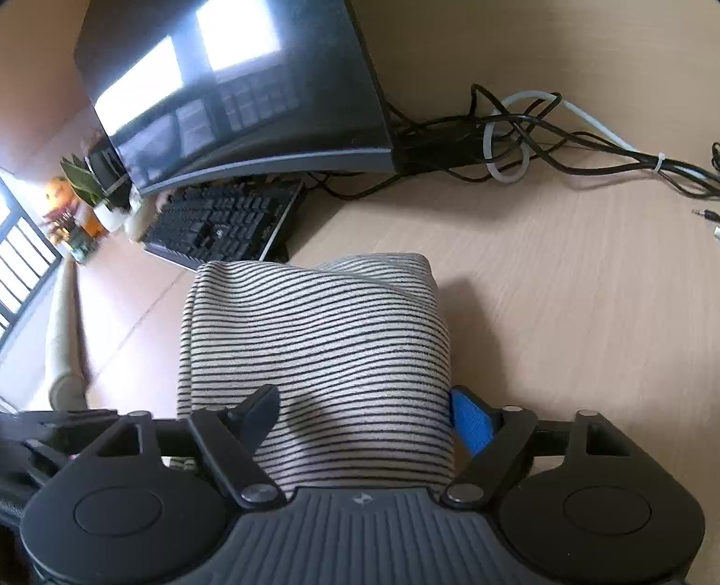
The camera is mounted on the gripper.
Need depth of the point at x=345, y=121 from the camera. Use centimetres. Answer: 22.1
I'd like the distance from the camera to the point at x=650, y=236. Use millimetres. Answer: 204
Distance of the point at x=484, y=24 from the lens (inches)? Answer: 10.4
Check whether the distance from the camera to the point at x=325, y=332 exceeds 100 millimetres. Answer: Yes.
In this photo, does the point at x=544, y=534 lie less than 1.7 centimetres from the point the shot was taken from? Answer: No.
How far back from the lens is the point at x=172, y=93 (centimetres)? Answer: 32.9
